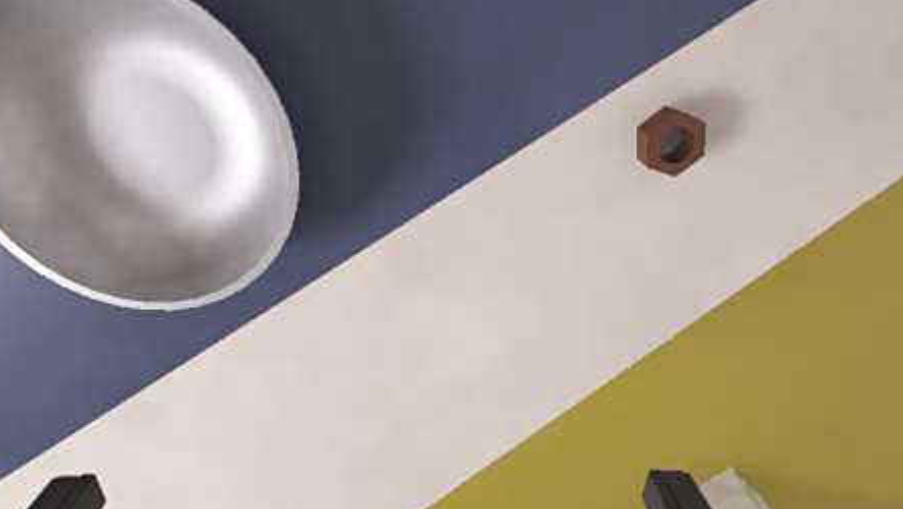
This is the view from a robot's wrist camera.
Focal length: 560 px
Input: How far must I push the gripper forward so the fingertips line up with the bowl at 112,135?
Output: Approx. 4.3 in
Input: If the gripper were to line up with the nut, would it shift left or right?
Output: Right
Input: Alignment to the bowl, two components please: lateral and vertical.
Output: 3.6 in to the left; 1.6 in up
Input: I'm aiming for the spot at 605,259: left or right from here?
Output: Right
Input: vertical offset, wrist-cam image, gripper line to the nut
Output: 1.3 in up
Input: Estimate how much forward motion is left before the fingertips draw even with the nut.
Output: Approx. 4.4 in
